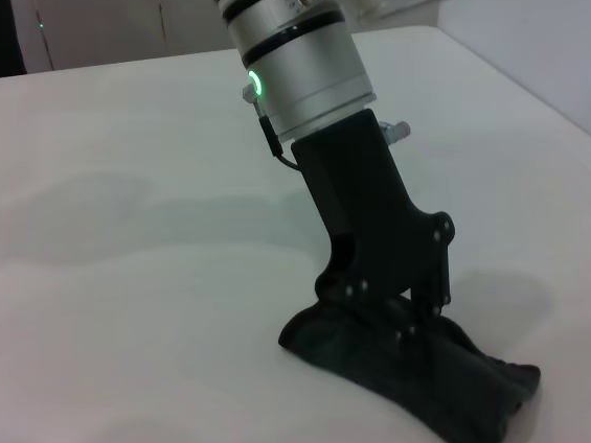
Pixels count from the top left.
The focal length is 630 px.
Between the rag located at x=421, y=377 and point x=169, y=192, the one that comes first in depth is the rag located at x=421, y=377.
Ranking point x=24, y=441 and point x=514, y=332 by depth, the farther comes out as point x=514, y=332.
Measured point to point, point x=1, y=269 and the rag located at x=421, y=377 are 30.1 centimetres apart.
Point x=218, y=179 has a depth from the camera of 54.5 centimetres.
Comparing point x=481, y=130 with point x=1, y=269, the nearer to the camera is point x=1, y=269.
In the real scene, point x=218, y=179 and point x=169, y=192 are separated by 4.3 centimetres, point to point.
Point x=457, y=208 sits 50.9 centimetres from the camera.
